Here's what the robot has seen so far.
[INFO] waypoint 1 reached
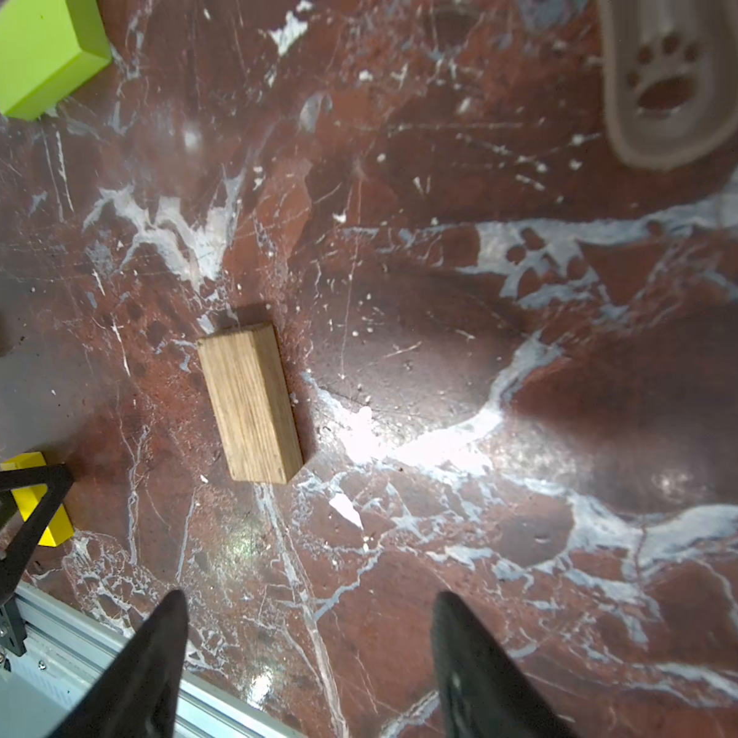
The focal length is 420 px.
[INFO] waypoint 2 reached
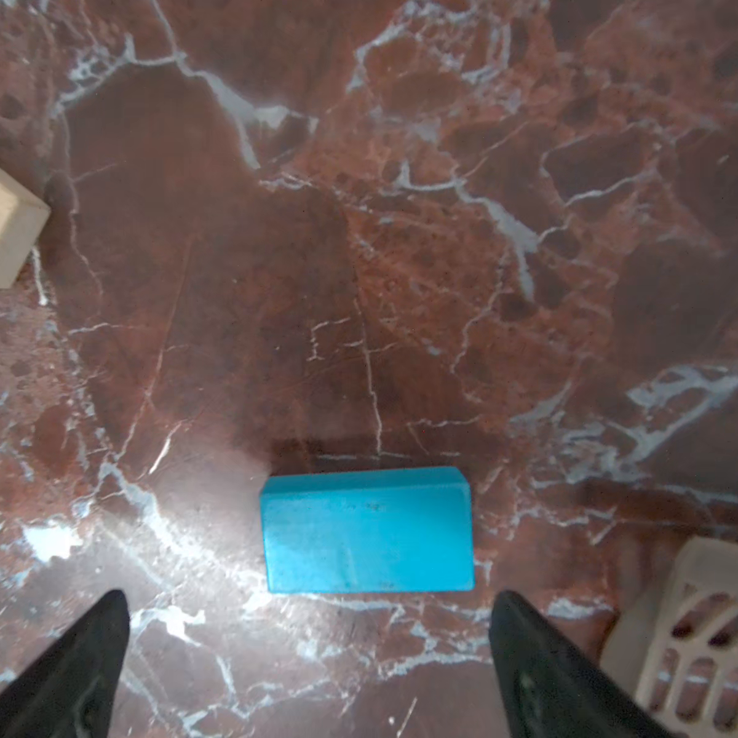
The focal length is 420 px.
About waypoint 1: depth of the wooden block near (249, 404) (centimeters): 16
